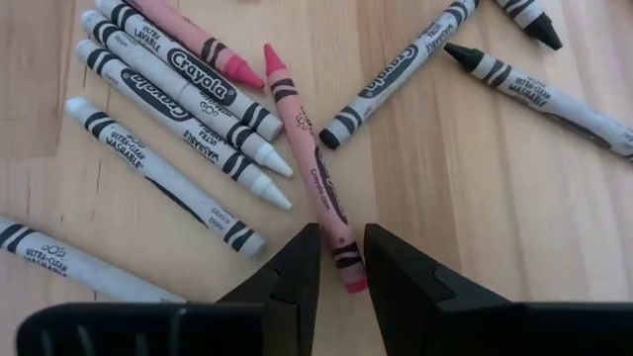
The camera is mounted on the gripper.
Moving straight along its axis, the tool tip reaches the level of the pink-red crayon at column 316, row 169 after 1 cm.
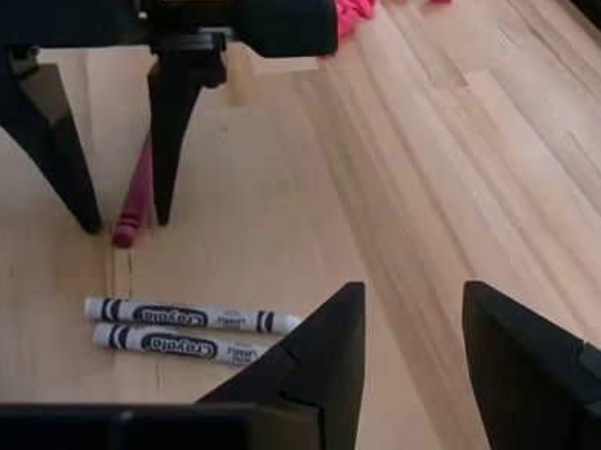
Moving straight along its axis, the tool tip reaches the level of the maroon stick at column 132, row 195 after 13 cm.
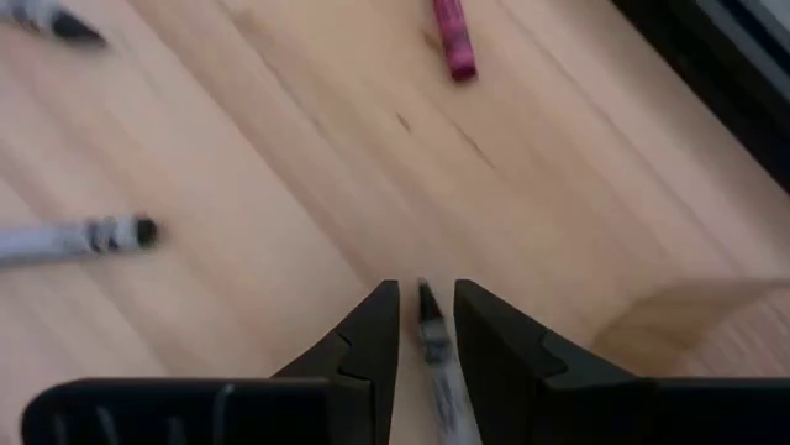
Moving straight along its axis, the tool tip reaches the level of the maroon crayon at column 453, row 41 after 4 cm.
